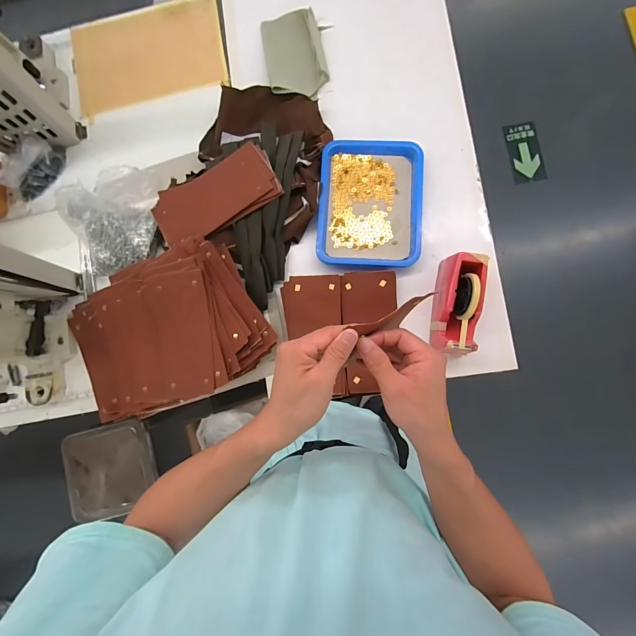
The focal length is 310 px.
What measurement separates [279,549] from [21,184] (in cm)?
99.0

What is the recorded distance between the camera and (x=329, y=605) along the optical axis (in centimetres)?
19.9

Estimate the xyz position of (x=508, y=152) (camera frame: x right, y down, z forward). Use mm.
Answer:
(832, -724, 1339)

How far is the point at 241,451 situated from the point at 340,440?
195 mm

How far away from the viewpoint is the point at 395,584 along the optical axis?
22.4 cm

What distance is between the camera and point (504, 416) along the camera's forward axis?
202.4 centimetres

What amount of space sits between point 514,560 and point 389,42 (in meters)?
0.985

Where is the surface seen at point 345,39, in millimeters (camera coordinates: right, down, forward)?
(64, -657, 723)

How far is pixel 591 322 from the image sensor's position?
1.615 m

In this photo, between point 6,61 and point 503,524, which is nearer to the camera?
point 503,524

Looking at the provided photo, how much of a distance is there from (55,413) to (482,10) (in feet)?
9.268

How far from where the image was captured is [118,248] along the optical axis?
0.684 metres

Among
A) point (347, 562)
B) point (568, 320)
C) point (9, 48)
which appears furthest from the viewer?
point (568, 320)

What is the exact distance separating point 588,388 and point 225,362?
1.871 m

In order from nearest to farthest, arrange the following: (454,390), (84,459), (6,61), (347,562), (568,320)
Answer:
(347,562), (6,61), (84,459), (568,320), (454,390)

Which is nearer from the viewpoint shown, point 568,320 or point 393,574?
point 393,574

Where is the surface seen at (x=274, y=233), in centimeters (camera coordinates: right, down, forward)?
(-9.4, -18.4, 66.7)

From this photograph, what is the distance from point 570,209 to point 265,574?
168.4cm

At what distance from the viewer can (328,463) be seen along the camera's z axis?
0.350 meters

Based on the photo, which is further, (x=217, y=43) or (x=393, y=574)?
(x=217, y=43)

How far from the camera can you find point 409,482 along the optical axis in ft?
1.250

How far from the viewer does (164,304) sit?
0.630 metres

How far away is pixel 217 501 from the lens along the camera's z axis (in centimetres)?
32.1
